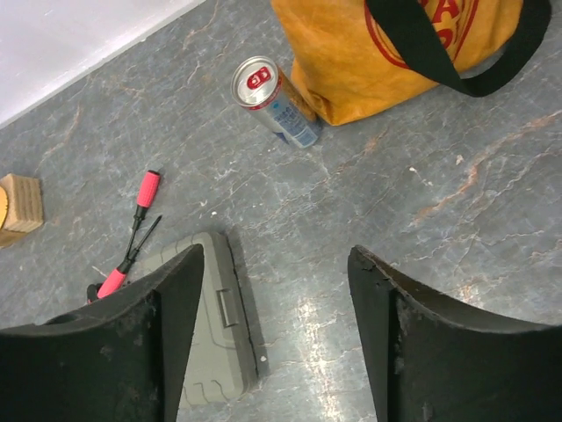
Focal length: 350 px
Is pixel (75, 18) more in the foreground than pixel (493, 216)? No
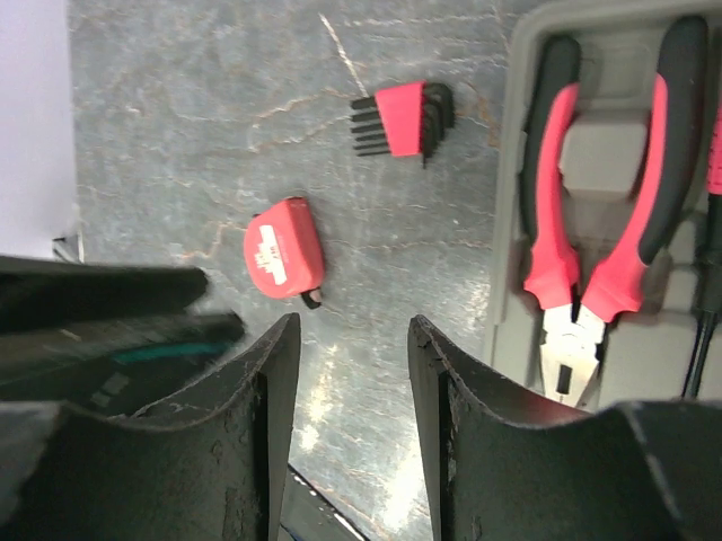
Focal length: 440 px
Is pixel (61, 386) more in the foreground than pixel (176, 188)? Yes
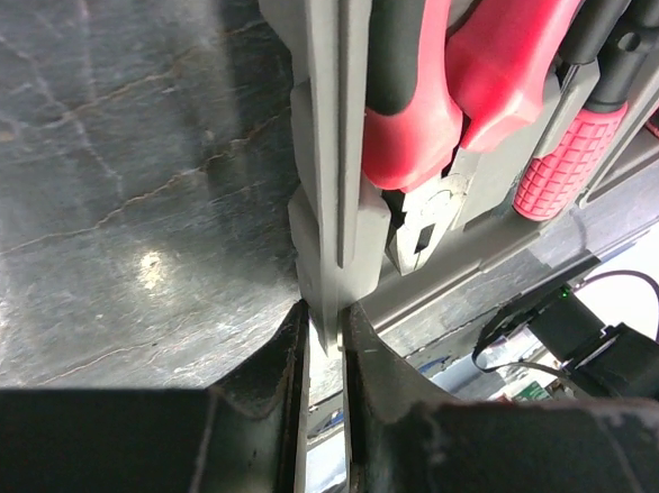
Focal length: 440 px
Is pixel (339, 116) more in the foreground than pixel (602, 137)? Yes
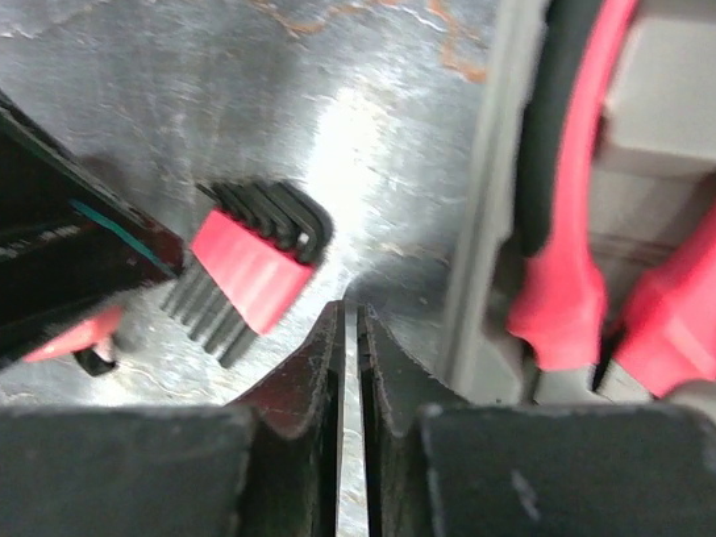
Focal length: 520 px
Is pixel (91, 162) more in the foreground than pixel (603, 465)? No
